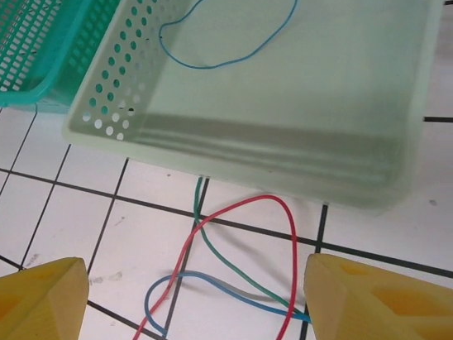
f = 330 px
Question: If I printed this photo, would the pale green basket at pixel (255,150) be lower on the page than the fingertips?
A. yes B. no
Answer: B

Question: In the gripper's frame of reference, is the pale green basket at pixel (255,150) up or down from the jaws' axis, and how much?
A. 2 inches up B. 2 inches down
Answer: B

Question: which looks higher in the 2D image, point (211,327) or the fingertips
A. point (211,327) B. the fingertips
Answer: B

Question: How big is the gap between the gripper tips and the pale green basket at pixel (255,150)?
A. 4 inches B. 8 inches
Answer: B

